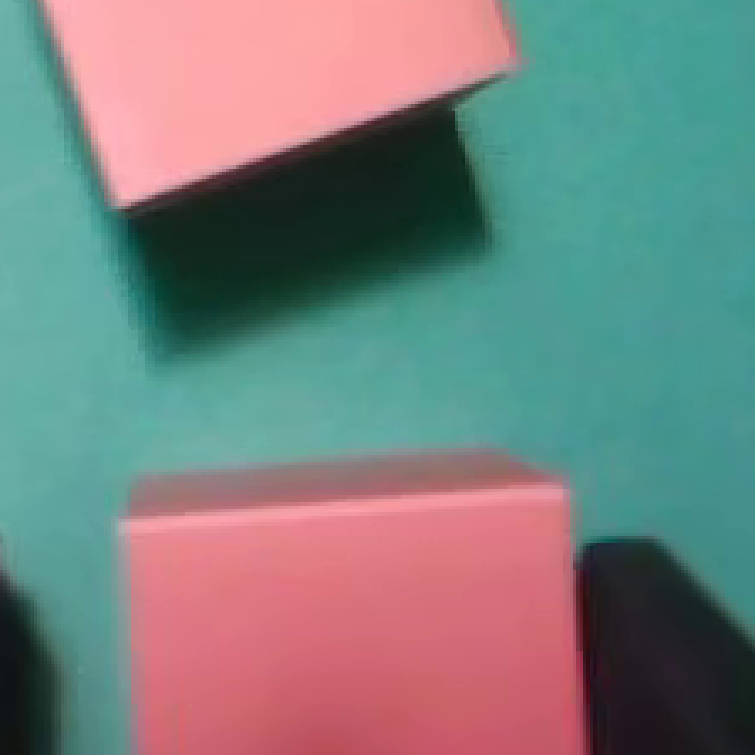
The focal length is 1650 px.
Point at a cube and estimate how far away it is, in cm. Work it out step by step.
Position in the image: (358, 706)
Endpoints: (135, 730), (585, 696)
Apparent span = sqrt((585 - 135)^2 + (730 - 696)^2) = 451 px
Physical span: about 2.9 cm
Distance = focal length * physical span / apparent span = 1650 * 2.9 / 451 = 10.6 cm
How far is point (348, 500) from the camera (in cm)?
10.8
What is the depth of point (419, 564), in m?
0.107
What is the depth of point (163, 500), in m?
0.115
